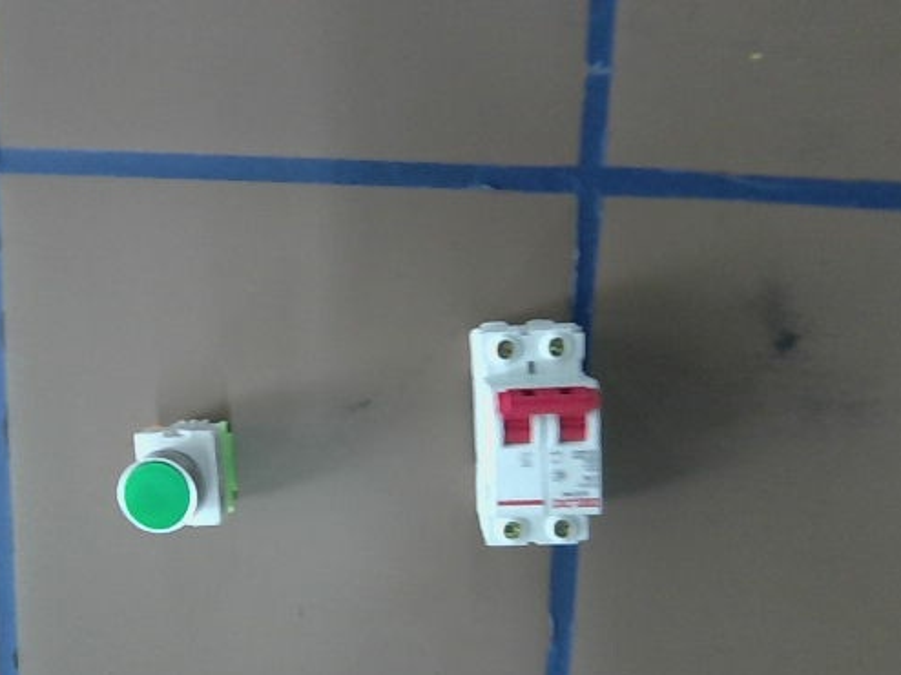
Q: how wide the button located at 176,486 is?
1) 12 cm 2) 6 cm 3) 3 cm
A: 3)
Q: Okay, and how long is the circuit breaker located at 538,435?
1) 14 cm 2) 8 cm
A: 2)
Q: Depth reading at the button located at 176,486?
1) 29 cm 2) 63 cm
A: 1)
Q: What's the camera's distance to the circuit breaker located at 538,435?
1) 14 cm 2) 29 cm
A: 2)
